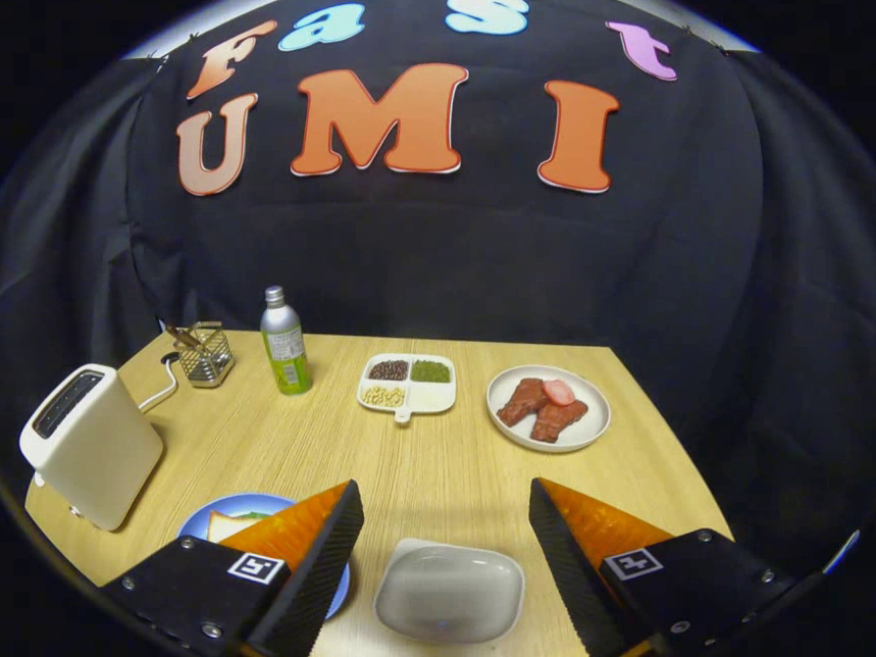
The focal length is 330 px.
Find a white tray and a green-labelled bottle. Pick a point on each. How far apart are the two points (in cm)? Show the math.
White tray: at (430, 396), depth: about 54.4 cm
Green-labelled bottle: at (280, 324), depth: about 47.0 cm
Offset across the image: about 26.4 cm
Depth offset = 54.4 - 47.0 = 7.4 cm
Distance = sqrt(offset across the image^2 + depth offset^2) = sqrt(26.4^2 + 7.4^2) = 27.4 cm
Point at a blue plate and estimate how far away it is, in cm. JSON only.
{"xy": [230, 505], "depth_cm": 28.8}
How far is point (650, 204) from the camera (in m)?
0.576
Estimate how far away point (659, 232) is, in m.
0.615
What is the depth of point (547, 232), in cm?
65.1
